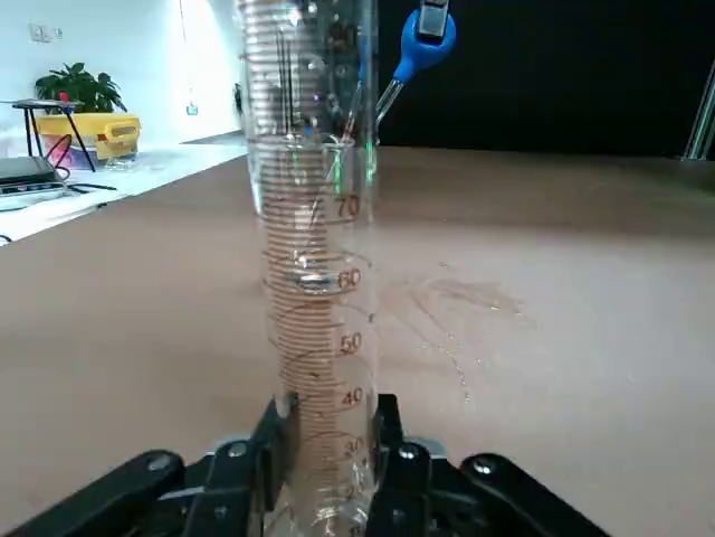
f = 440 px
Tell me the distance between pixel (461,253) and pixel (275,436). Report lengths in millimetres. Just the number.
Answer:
362
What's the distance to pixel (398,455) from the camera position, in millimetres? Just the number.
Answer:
107
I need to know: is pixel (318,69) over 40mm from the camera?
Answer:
Yes.
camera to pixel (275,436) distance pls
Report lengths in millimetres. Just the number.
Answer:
121
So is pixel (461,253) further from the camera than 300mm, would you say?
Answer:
Yes.
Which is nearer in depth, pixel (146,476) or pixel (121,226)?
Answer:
pixel (146,476)
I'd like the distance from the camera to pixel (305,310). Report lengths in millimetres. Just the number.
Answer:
104
